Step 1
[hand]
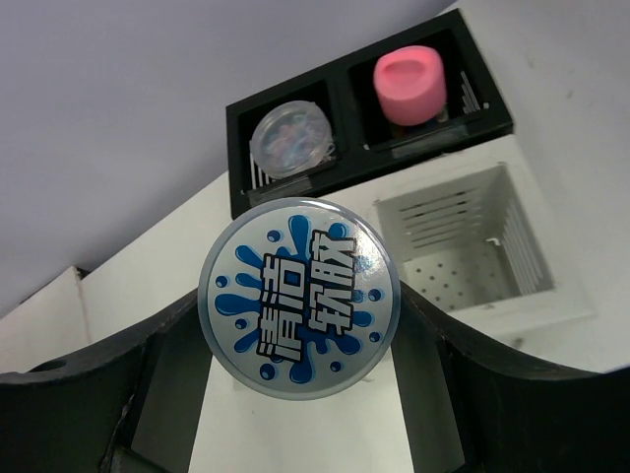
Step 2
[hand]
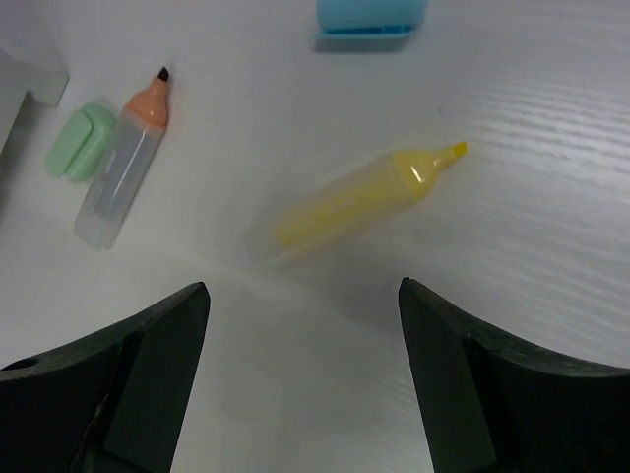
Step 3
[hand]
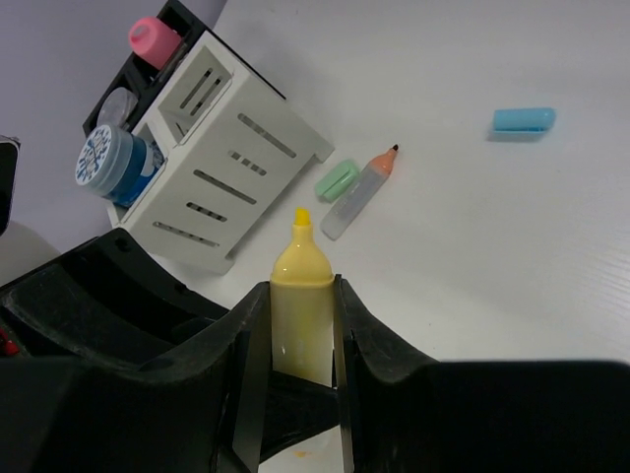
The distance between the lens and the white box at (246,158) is 13.9 inches.
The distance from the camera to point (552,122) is 10.8 inches.
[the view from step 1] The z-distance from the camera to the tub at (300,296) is 4.6 inches.
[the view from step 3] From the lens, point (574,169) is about 10.7 inches away.
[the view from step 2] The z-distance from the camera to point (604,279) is 5.6 inches.
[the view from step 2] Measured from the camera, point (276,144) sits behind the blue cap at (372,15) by 1.4 inches.
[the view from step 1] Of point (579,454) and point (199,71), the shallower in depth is point (579,454).
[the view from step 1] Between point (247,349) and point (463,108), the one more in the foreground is point (247,349).
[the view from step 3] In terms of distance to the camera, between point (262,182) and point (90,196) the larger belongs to point (90,196).
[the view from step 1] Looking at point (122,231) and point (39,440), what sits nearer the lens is point (39,440).
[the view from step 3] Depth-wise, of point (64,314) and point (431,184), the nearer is point (64,314).
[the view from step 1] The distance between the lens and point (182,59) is 14.6 inches.
